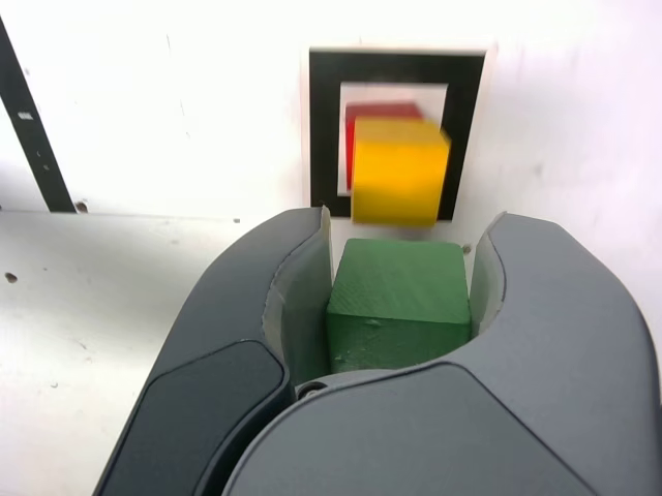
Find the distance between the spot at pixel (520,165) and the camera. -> 0.255 metres
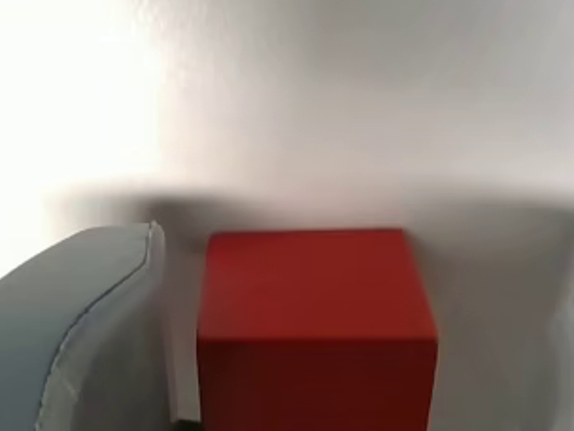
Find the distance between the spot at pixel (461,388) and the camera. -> 0.180 metres
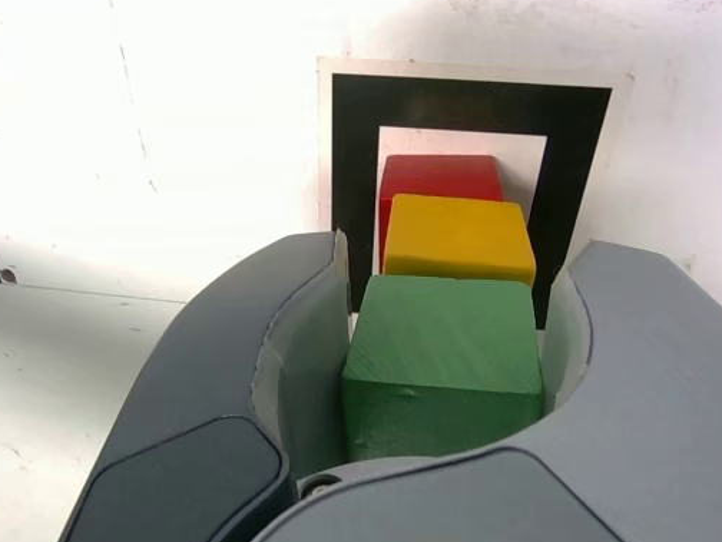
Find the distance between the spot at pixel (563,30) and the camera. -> 0.189 metres
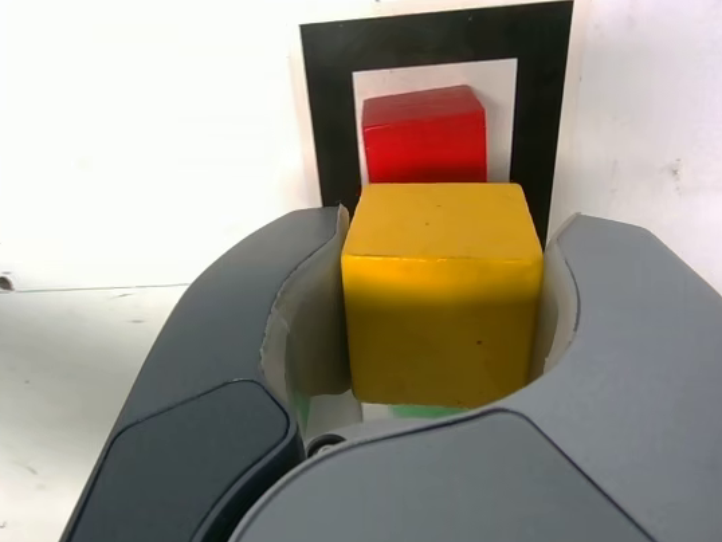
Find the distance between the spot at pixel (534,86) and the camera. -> 0.199 metres
